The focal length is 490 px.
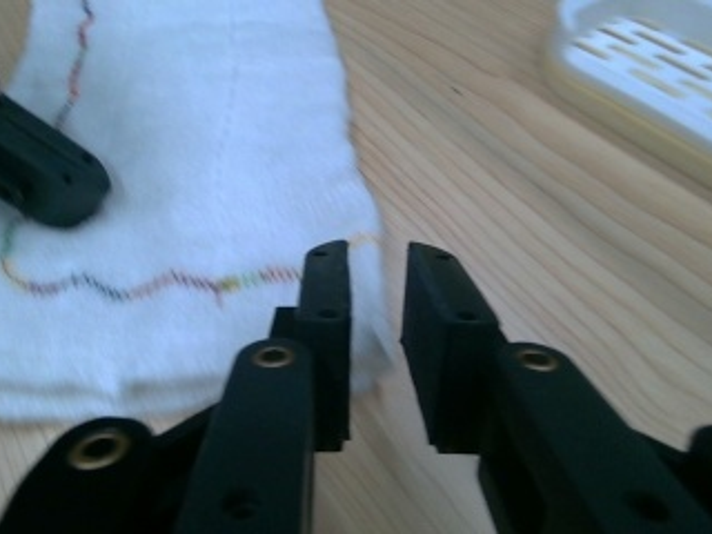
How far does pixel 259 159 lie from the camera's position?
0.174 m

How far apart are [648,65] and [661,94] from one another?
21 mm

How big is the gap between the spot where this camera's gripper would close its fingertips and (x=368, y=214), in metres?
0.054

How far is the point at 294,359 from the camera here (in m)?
0.068

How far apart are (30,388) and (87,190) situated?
0.060 metres

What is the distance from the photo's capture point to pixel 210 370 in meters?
0.116

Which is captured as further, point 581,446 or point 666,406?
point 666,406

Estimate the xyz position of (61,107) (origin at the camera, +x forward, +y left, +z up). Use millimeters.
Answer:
(187, 117, 63)

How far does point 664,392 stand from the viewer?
131mm

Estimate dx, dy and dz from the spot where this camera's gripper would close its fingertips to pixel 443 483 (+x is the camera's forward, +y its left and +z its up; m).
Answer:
(0.005, -0.017, -0.046)

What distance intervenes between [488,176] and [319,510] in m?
0.123

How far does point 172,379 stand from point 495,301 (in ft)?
0.306

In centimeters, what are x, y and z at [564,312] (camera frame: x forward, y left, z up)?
(14.5, -6.1, -1.3)

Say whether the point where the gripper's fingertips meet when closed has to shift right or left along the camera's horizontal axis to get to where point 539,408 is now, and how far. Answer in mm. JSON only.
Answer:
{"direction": "right", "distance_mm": 17}

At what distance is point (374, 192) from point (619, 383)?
0.095 metres

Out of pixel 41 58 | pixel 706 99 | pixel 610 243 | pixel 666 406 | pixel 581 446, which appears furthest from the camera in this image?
pixel 41 58

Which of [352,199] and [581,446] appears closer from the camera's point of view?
[581,446]

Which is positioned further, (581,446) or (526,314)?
(526,314)

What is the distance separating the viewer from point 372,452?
0.121m

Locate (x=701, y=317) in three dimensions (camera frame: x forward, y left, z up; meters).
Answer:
(0.144, -0.101, -0.015)

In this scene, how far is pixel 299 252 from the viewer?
150 mm

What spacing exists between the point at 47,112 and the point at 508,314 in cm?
18.7

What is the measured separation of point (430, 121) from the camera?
0.634ft

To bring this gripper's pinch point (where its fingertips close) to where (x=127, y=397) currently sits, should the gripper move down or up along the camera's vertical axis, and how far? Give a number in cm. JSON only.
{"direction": "down", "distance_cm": 2.7}

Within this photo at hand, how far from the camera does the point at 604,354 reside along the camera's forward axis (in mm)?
137

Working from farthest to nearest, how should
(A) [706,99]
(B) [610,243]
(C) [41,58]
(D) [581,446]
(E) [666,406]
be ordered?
(C) [41,58], (A) [706,99], (B) [610,243], (E) [666,406], (D) [581,446]

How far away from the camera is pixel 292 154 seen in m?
0.176
